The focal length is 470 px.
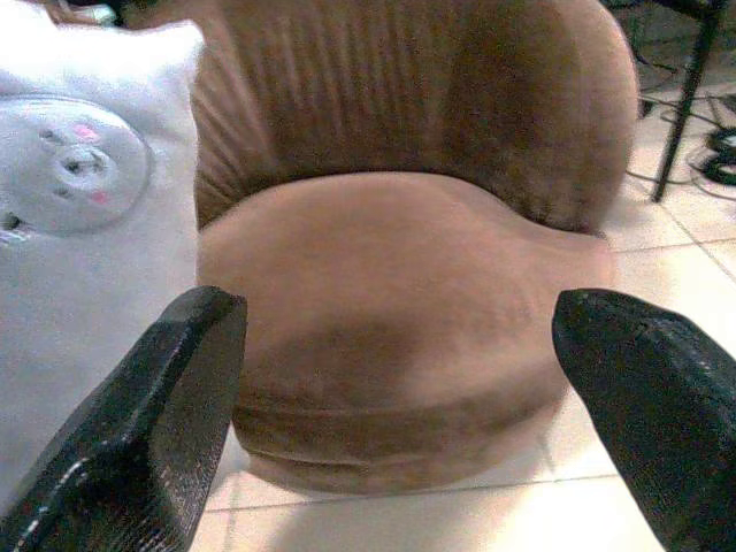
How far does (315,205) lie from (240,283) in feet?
0.711

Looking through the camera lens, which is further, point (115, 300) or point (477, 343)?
point (477, 343)

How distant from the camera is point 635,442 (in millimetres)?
77

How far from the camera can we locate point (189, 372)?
0.068 meters

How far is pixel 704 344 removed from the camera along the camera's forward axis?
7.0 cm

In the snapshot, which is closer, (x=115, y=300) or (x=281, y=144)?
(x=115, y=300)

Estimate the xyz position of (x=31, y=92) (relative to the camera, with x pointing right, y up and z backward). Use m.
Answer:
(-0.160, 0.085, -0.219)

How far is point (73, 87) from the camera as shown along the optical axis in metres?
0.225

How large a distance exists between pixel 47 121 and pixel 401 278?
18.04 inches

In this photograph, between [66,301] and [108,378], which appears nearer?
[108,378]

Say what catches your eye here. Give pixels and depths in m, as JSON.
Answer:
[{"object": "pillow", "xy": [82, 207], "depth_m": 0.221}, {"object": "sofa seat", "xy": [391, 300], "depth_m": 0.596}]

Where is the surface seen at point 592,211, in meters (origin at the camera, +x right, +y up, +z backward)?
(0.328, 0.087, -0.673)

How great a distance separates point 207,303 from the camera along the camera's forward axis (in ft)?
0.275

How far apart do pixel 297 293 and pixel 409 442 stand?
0.240 metres

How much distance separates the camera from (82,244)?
9.03 inches

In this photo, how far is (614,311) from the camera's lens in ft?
0.275

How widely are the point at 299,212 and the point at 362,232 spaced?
0.467ft

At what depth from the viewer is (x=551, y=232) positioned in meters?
0.701
